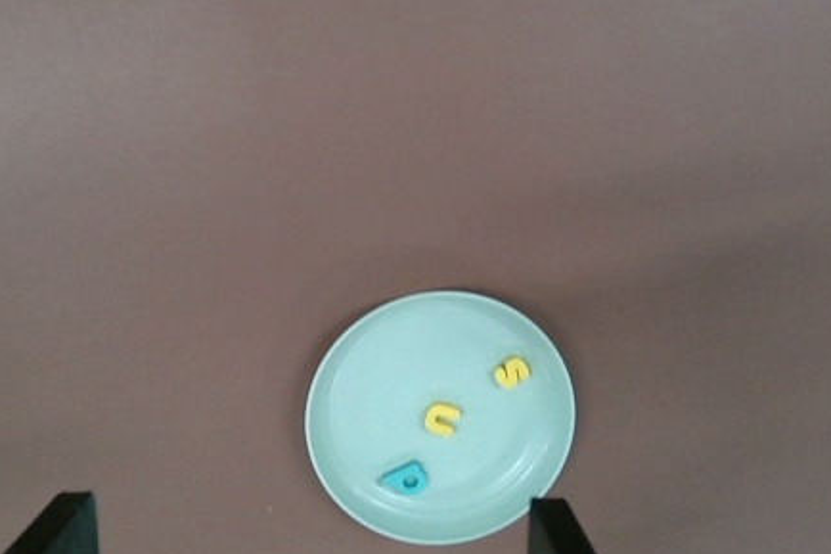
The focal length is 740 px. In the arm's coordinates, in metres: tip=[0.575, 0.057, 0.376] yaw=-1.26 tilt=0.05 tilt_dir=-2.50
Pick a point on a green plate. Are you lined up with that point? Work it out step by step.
Green plate: pixel (376, 395)
Spot straight below the gripper: (339, 241)
Offset right in the image ≈ 0.026 m
Offset up in the image ≈ -0.118 m
Image right, in the arm's axes = (cos(yaw), sin(yaw)) = (cos(-1.26), sin(-1.26)) = (0.306, -0.952)
Image up, in the arm's axes = (-sin(yaw), cos(yaw)) = (0.952, 0.306)
Move = offset right * image right + offset up * image up = 0.026 * (0.306, -0.952) + (-0.118) * (0.952, 0.306) = (-0.104, -0.061) m
Goal = tip + move = (0.575, 0.057) + (-0.104, -0.061) = (0.471, -0.004) m
Length of the move = sqrt((-0.104)^2 + (-0.061)^2) = 0.121 m
Lined up (within 0.02 m)? 0.121 >= 0.02, so no
